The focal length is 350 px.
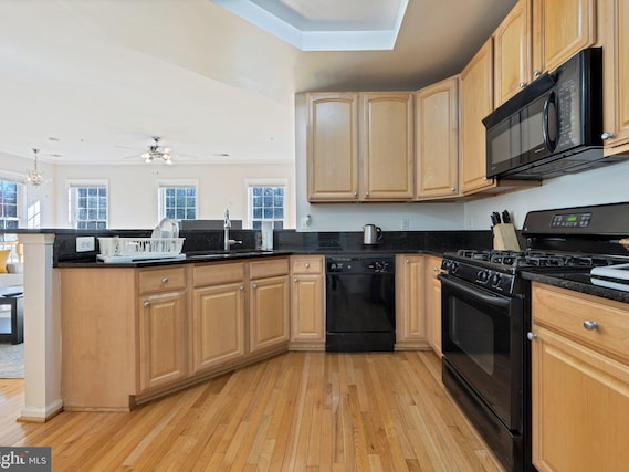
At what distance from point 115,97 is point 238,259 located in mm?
3038

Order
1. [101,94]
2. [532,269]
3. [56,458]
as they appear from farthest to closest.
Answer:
1. [101,94]
2. [56,458]
3. [532,269]

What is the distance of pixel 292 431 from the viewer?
5.91 ft

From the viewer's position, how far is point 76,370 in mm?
2075

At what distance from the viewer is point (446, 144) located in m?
2.87

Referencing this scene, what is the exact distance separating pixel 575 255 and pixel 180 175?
25.6 feet

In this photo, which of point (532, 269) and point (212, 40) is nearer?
point (532, 269)

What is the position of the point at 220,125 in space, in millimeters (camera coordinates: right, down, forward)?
(-1444, -1708, 5459)

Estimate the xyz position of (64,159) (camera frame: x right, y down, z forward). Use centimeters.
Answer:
(-536, -164, 773)

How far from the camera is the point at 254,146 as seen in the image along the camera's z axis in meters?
6.74

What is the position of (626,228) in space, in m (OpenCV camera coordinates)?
(1.40, -0.03, 1.51)

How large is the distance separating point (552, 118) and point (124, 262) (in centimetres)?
234

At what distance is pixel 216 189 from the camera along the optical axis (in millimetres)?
8004

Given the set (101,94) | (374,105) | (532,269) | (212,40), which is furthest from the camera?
(101,94)

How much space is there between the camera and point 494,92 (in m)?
2.20

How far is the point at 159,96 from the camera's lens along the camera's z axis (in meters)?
4.25

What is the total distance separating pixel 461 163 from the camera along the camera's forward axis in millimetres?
2761

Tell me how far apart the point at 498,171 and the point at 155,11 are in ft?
7.79

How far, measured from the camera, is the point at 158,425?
1.90m

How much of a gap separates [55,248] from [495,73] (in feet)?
9.34

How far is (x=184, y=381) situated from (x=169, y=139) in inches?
197

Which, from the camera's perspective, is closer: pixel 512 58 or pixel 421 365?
pixel 512 58
